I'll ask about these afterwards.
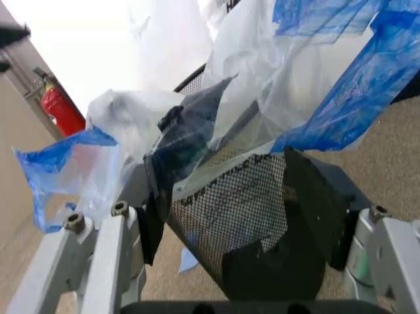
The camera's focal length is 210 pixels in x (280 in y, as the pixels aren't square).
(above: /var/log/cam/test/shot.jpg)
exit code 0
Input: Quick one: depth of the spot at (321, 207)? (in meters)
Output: roughly 0.089 m
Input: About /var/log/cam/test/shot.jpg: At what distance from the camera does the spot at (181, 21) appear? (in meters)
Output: roughly 0.533 m
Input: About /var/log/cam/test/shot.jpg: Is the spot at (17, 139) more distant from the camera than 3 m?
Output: nope
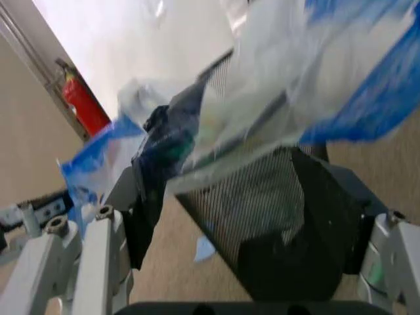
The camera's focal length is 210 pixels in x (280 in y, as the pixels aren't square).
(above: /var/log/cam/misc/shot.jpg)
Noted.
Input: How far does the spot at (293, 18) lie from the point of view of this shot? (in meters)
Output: roughly 0.163 m
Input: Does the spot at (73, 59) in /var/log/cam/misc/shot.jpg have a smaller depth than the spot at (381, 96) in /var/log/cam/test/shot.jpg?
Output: nope
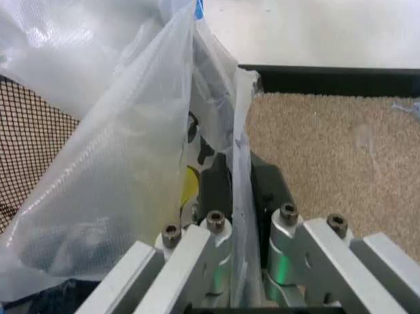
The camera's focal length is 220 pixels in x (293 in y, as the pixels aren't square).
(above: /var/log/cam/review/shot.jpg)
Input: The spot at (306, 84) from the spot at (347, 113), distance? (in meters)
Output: roughly 0.090 m
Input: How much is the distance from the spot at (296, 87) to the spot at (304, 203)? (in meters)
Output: roughly 0.184 m
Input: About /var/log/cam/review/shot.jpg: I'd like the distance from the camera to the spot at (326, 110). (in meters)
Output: roughly 0.438 m
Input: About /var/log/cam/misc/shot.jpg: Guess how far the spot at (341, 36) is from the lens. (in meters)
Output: roughly 0.152 m
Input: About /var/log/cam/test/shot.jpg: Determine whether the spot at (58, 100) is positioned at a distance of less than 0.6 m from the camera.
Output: nope
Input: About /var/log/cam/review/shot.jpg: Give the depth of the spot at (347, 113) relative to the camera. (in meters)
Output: roughly 0.431 m
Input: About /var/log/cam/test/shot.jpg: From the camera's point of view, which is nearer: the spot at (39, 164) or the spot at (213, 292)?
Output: the spot at (39, 164)
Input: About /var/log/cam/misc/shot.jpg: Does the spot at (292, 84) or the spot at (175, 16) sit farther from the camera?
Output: the spot at (175, 16)
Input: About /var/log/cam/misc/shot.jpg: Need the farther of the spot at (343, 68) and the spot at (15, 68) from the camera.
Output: the spot at (15, 68)
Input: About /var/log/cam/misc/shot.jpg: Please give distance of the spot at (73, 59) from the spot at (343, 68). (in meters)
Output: roughly 0.915 m
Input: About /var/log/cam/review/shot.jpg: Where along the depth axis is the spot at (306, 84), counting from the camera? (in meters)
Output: roughly 0.444 m
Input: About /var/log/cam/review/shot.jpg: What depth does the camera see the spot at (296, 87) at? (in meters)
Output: roughly 0.449 m
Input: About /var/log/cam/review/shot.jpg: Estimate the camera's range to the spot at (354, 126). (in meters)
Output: roughly 0.419 m
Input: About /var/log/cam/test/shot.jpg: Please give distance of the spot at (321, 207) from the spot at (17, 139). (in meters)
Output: roughly 2.471 m
